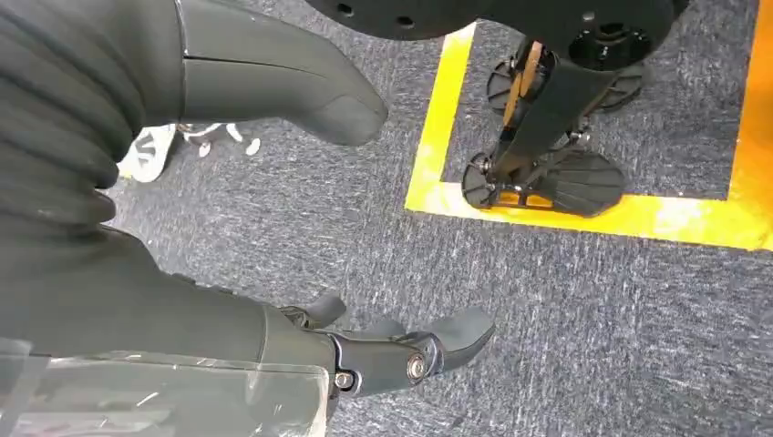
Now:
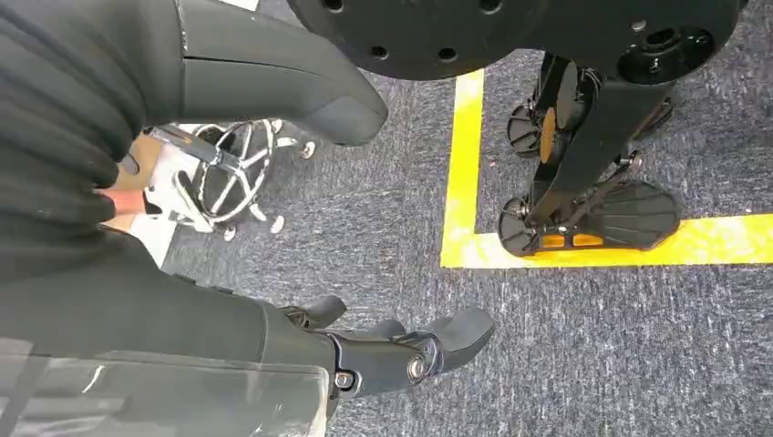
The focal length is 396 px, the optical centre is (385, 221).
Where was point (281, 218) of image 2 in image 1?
[257, 140]
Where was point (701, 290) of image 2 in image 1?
[624, 259]
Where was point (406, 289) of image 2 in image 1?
[369, 225]
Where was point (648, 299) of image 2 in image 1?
[580, 260]
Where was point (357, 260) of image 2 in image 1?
[327, 192]
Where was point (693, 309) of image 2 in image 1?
[614, 274]
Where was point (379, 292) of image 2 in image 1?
[344, 225]
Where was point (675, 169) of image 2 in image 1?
[630, 147]
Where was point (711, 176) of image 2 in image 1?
[659, 157]
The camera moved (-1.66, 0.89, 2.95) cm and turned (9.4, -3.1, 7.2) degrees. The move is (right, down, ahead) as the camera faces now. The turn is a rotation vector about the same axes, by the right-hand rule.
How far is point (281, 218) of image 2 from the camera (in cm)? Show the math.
In image 1: (257, 140)
Lens distortion: small
Corrected for the turn = (257, 140) rotated by (-9.4, 3.1, -7.2) degrees = (277, 221)
Disparity in x = 277 - 281 = -4 px, too small to triangulate
Depth by eye ~ 89.9 cm
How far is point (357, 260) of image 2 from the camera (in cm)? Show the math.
In image 1: (327, 192)
Lens distortion: small
Corrected for the turn = (327, 192) rotated by (-9.4, 3.1, -7.2) degrees = (350, 263)
Disparity in x = 350 - 357 = -7 px, too small to triangulate
Depth by eye ~ 73.7 cm
